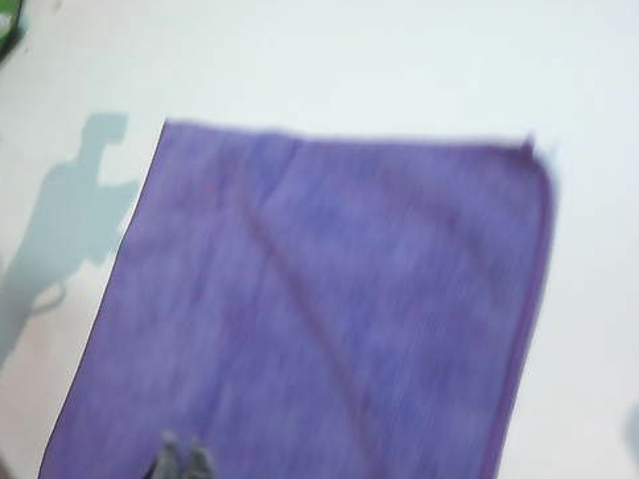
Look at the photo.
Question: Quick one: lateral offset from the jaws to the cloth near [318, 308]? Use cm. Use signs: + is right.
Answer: 4

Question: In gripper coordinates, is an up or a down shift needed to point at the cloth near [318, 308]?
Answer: down

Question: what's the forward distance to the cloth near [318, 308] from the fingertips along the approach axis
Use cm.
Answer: 17

